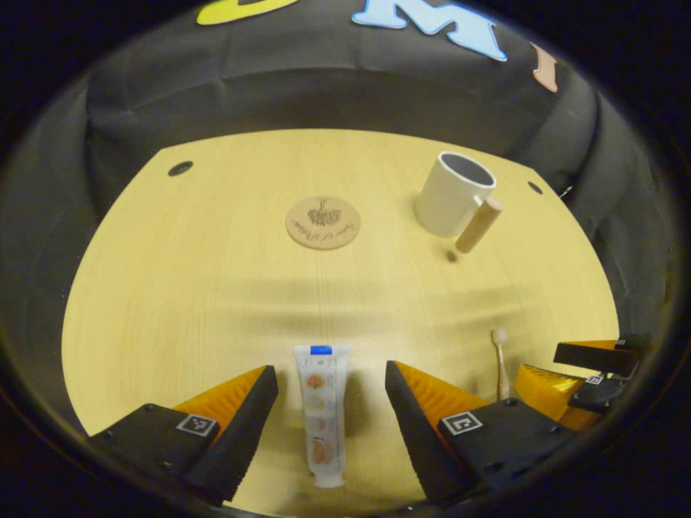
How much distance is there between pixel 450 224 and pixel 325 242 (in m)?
0.158

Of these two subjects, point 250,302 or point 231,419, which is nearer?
point 231,419

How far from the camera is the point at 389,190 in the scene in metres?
0.331

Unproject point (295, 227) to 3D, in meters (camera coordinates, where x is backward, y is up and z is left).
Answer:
(-0.260, 0.042, 0.058)

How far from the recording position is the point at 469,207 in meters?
0.238

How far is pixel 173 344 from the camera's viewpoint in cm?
15.8

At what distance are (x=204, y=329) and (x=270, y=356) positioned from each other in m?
0.069

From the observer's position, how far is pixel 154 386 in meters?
0.126

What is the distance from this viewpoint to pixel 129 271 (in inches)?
7.70

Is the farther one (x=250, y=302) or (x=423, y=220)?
(x=423, y=220)

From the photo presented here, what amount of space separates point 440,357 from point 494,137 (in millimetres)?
772

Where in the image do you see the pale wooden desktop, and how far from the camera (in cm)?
(188, 302), 18.7 cm

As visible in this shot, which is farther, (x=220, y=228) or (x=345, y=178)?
(x=345, y=178)

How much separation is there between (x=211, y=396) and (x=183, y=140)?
2.377 ft

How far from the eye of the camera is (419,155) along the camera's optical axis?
450 mm

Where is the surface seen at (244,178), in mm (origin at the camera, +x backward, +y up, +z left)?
(-330, 151, 162)

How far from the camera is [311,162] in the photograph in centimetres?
37.3

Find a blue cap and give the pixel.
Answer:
[322, 351]

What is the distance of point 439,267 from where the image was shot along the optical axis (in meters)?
0.248
